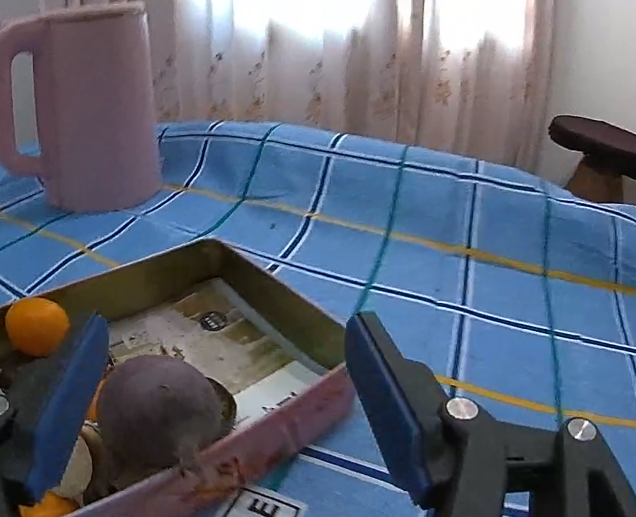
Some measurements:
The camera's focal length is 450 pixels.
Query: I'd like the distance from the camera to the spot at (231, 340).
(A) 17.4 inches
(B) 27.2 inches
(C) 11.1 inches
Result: C
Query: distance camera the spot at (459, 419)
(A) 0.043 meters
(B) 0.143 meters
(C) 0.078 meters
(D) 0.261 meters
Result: C
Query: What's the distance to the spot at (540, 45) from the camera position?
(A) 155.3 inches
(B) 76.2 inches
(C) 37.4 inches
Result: B
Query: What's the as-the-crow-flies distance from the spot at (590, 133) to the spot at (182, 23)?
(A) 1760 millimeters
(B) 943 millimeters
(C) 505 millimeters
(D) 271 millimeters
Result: A
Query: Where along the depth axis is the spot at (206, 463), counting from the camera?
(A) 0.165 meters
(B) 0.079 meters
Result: A
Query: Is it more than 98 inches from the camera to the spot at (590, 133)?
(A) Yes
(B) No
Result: B
